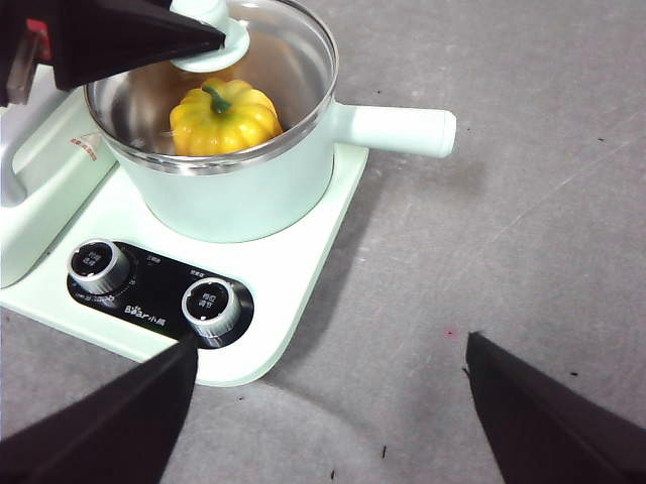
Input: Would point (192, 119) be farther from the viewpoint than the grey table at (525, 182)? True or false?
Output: false
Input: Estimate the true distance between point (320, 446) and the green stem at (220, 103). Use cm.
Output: 24.8
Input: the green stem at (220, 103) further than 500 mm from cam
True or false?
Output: false
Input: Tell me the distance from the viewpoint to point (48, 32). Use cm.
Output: 21.3
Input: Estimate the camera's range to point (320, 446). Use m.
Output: 0.307
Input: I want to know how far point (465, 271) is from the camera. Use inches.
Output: 14.7
